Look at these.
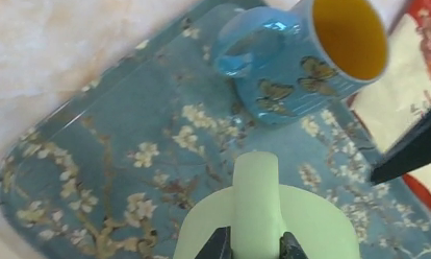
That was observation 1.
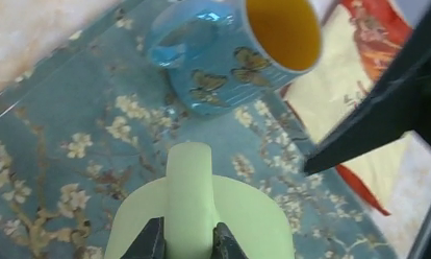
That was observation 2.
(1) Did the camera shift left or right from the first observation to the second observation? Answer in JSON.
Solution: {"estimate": "right"}
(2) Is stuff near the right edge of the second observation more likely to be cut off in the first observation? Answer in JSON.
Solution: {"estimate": "yes"}
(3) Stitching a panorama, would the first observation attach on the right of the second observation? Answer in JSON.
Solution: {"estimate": "no"}
